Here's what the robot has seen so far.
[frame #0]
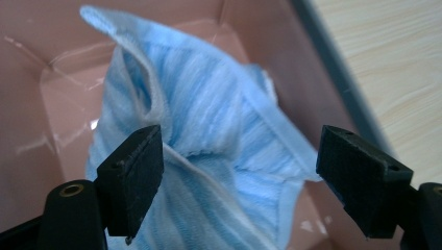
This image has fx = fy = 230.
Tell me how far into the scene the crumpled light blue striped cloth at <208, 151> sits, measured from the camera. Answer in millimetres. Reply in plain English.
I'd estimate 158 mm.

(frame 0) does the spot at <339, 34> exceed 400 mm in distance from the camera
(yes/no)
No

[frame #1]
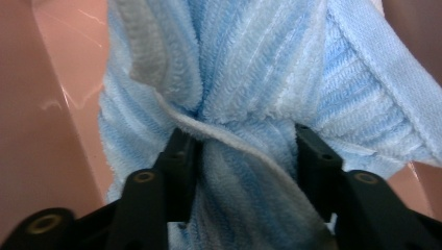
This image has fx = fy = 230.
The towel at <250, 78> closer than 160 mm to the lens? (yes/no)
Yes

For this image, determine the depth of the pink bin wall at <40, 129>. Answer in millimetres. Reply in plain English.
Around 114 mm.

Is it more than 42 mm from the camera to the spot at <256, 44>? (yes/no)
Yes

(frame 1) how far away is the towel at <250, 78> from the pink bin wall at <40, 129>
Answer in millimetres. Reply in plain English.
Estimated: 108 mm.

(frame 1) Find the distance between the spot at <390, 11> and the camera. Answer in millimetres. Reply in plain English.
Estimated at 113 mm.

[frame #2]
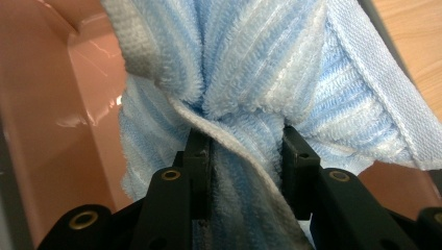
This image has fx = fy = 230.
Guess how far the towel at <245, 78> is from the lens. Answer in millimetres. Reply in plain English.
The depth is 83 mm.

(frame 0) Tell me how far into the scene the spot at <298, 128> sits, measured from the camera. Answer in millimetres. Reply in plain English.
The camera is 186 mm from the spot at <298, 128>.

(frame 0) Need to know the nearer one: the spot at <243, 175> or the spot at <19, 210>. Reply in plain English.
The spot at <19, 210>, it seems.

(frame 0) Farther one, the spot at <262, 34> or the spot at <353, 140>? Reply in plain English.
The spot at <262, 34> is farther.

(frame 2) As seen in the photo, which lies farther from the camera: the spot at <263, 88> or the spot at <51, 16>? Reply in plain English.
The spot at <51, 16> is further away.

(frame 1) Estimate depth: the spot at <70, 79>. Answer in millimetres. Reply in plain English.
Its depth is about 135 mm.

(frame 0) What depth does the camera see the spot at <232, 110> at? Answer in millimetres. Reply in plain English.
Maybe 163 mm.

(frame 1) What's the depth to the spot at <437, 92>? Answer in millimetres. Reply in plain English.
Approximately 85 mm.

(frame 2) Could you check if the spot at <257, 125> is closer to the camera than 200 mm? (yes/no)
Yes

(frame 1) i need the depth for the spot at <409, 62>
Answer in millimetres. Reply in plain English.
It's roughly 87 mm from the lens.

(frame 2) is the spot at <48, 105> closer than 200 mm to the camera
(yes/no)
Yes

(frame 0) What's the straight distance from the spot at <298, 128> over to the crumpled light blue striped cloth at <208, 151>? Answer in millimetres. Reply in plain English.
Looks like 79 mm.

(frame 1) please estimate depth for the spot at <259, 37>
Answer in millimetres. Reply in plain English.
84 mm.

